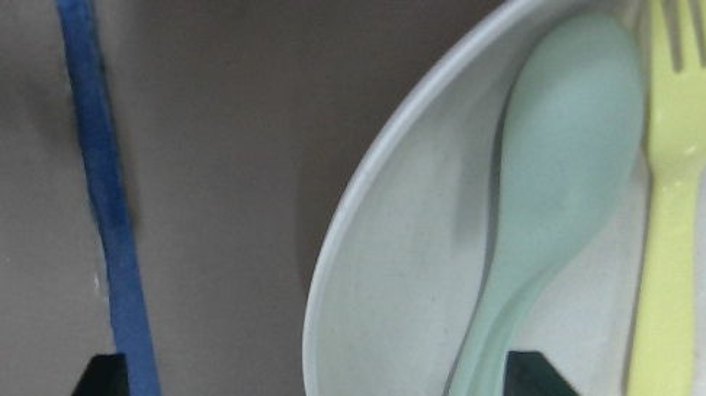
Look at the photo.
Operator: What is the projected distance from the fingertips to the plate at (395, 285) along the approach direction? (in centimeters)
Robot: About 4.0 cm.
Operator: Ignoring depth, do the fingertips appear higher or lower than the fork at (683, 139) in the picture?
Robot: The fingertips are lower in the picture.
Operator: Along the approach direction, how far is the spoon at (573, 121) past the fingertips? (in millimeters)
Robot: It's 13 mm.
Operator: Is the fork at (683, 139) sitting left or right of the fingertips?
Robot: The fork at (683, 139)? right.
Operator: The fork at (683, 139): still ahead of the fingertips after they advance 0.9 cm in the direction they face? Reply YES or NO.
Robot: YES
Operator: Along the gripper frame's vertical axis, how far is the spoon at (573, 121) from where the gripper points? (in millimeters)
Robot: Move the gripper 58 mm up.
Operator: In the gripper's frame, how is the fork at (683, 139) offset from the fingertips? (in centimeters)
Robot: It's 9.0 cm right, 5.2 cm up and 2.1 cm forward in the gripper's frame.
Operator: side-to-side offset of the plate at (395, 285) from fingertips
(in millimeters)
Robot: Maybe 25 mm right.
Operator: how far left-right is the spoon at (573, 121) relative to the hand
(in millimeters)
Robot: It's 60 mm right.
